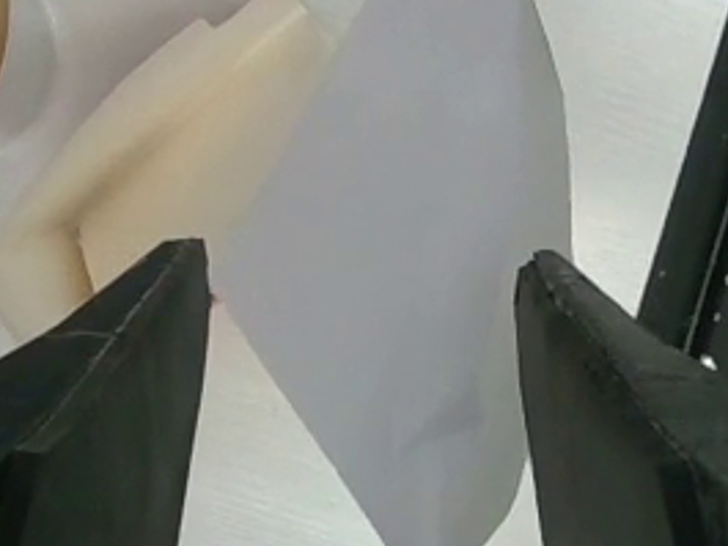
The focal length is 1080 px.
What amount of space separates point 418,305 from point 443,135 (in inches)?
1.16

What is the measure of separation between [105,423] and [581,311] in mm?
52

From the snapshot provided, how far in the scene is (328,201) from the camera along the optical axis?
18.7 cm

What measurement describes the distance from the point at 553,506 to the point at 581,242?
31.5cm

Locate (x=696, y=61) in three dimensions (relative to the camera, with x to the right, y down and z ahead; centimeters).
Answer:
(13.3, -8.5, 42.3)

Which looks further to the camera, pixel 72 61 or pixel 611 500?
pixel 72 61

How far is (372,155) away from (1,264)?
142 mm

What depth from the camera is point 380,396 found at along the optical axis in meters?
0.18

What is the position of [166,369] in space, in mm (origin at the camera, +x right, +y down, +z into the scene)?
(-22, 11, 123)

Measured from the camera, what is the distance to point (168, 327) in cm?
12.5

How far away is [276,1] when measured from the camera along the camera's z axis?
0.41 m

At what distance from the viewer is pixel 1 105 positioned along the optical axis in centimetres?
40.8

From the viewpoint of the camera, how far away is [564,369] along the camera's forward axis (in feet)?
0.37

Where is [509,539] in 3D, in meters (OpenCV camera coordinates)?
(0.057, 0.104, 0.440)

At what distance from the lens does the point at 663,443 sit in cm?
8.5

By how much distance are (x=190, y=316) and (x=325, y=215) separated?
0.05 meters

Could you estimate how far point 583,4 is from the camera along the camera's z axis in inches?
16.42

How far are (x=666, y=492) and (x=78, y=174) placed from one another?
0.26 metres

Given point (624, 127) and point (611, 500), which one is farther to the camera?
point (624, 127)

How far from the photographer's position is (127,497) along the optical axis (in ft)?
0.35
